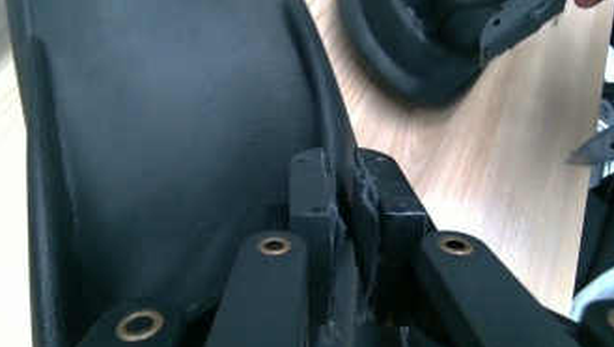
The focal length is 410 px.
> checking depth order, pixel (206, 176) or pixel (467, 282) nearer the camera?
pixel (467, 282)
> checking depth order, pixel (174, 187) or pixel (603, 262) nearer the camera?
pixel (174, 187)
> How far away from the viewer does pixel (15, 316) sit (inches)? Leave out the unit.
5.8
